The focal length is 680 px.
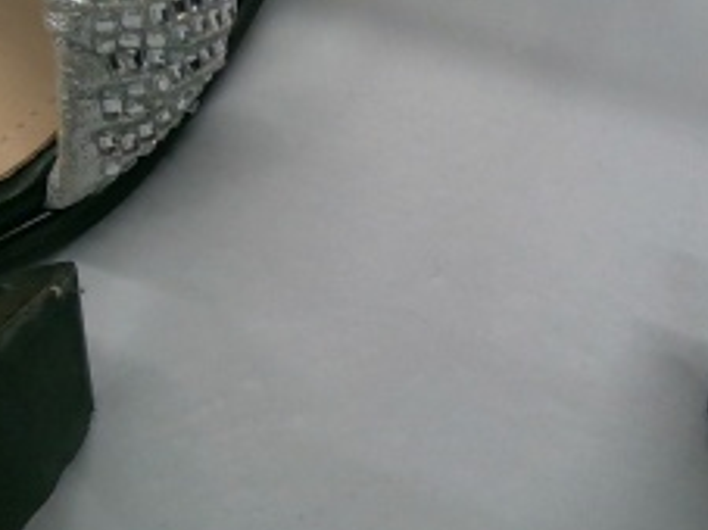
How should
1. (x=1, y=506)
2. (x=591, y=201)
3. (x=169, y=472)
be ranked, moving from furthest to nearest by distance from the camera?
1. (x=591, y=201)
2. (x=169, y=472)
3. (x=1, y=506)

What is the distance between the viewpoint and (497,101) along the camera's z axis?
0.415ft

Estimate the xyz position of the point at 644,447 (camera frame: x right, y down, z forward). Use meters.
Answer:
(0.042, 0.027, 0.100)

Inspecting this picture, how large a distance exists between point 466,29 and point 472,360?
2.68 inches

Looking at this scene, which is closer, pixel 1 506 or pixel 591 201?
pixel 1 506

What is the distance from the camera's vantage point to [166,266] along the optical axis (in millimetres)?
110

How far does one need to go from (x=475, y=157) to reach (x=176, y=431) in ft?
0.223

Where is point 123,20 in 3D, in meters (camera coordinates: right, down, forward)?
(-0.028, -0.030, 0.081)

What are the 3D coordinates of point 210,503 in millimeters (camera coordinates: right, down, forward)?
(-20, 33, 94)

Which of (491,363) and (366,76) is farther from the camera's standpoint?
(366,76)

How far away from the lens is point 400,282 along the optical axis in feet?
0.361

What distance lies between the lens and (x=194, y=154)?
120mm

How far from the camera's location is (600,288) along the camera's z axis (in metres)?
0.110

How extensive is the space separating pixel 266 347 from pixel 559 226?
0.174 ft

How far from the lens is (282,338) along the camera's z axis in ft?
0.345

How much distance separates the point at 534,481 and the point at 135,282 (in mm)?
68

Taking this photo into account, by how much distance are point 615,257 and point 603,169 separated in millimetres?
17

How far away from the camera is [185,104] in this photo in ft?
0.320

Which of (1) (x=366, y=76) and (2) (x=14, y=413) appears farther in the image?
(1) (x=366, y=76)

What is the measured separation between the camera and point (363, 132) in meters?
0.123

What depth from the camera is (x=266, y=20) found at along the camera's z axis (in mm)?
134

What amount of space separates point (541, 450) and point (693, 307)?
3.6 centimetres

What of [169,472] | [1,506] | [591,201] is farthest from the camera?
[591,201]
